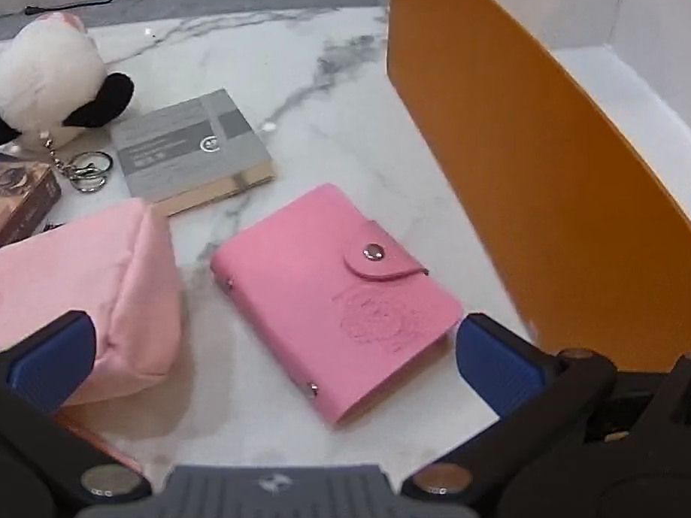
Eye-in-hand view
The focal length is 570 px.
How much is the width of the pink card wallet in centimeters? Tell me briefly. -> Just about 7.6 cm.
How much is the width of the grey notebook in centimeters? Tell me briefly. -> Just about 7.9 cm.
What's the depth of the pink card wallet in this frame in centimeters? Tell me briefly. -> It's about 24.4 cm away.
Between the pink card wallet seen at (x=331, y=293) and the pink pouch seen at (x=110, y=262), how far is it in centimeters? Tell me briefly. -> Roughly 9.6 cm in a straight line.
